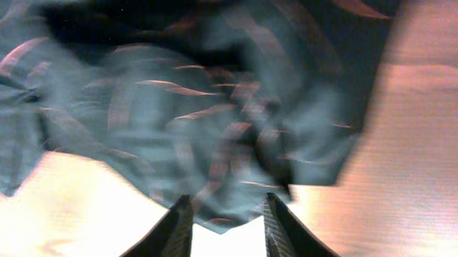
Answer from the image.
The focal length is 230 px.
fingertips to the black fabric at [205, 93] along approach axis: 6.5 centimeters
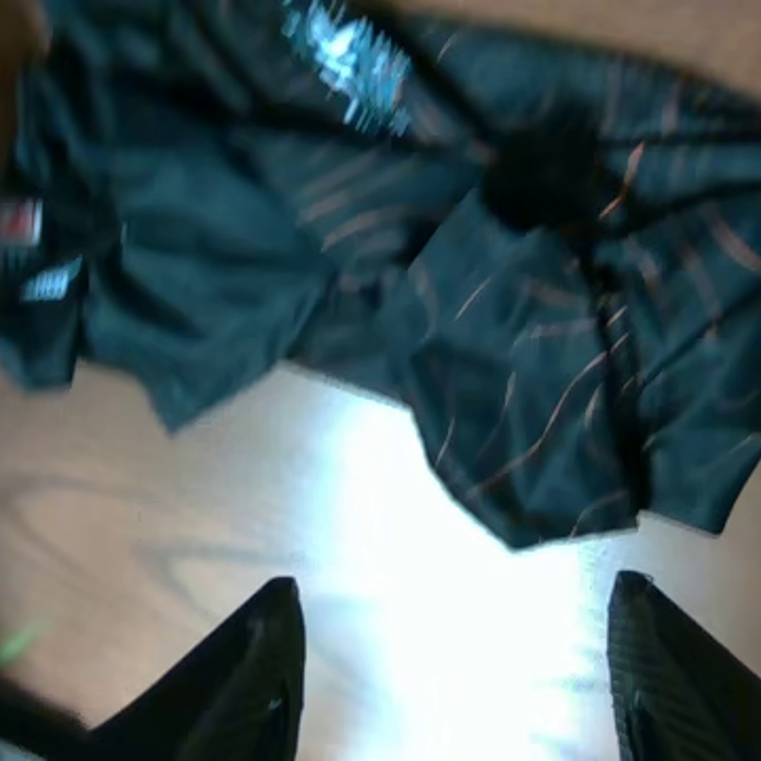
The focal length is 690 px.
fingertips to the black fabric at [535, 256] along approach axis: 19.5 centimeters
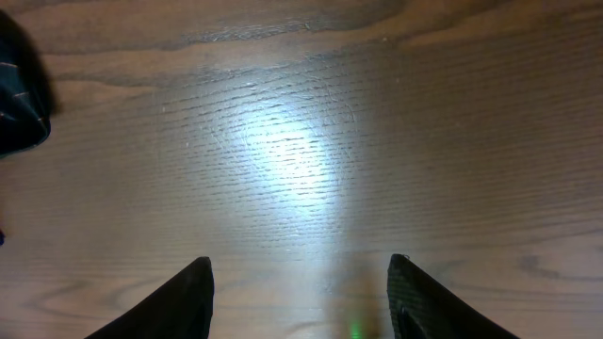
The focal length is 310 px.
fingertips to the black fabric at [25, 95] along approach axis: 10.6 centimeters
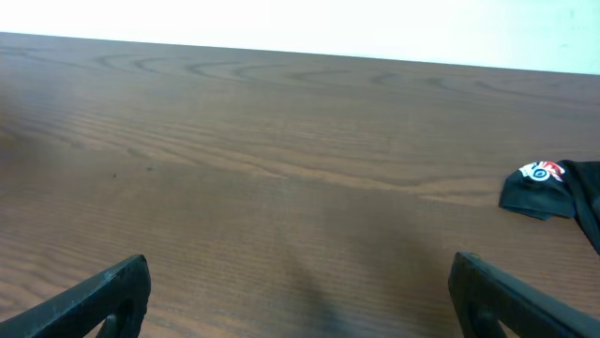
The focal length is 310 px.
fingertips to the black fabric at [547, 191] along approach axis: 18.5 centimeters
